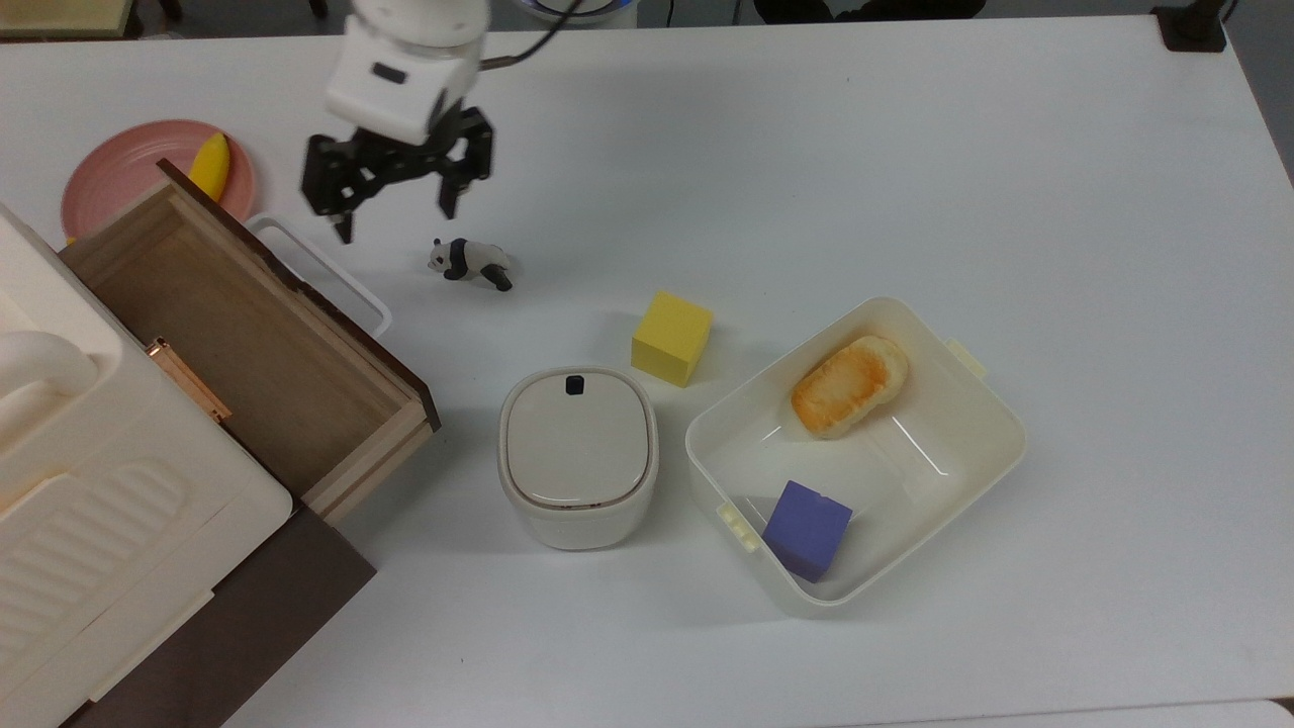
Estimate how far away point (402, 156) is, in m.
0.684
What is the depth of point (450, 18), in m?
0.562
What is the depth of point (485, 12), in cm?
58.5
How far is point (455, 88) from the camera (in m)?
0.601
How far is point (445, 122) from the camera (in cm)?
64.3
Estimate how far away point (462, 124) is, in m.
0.706
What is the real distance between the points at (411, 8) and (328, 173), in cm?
15.7
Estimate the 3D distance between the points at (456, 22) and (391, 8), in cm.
3.9
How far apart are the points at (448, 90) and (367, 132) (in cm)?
8.9
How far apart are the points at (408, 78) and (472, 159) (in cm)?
18.4
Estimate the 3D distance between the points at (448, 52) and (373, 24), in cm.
4.8
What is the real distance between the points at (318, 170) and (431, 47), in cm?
14.3
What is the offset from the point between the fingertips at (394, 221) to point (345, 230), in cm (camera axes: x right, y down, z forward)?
-2.7, 1.3, -4.4
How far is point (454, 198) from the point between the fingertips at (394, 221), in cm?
5.4
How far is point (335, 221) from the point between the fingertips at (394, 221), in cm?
6.2
